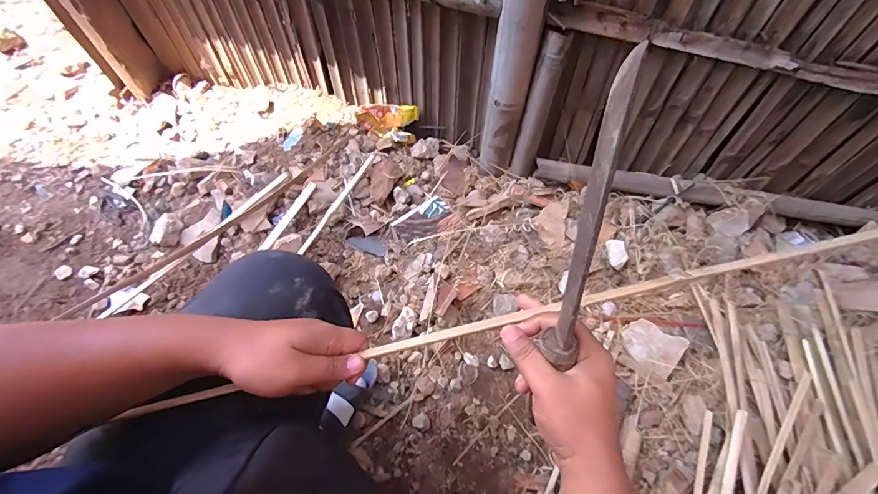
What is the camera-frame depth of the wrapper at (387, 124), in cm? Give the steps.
Edges: (354, 115), (418, 119)
Real size across the line of sight ≈ 15.8 cm
Size in the image = sqrt((418 - 354)^2 + (119 - 115)^2) = 64 px
Focal length ≈ 390 px
Depth = focal length * real size / size in the image = 390 * 15.8 / 64 = 96.3 cm
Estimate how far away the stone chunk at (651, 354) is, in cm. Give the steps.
Edges: (622, 329), (676, 365)
Real size across the line of sight ≈ 12.9 cm
Size in the image = sqrt((676 - 622)^2 + (365 - 329)^2) = 65 px
Depth = focal length * real size / size in the image = 390 * 12.9 / 65 = 77.4 cm
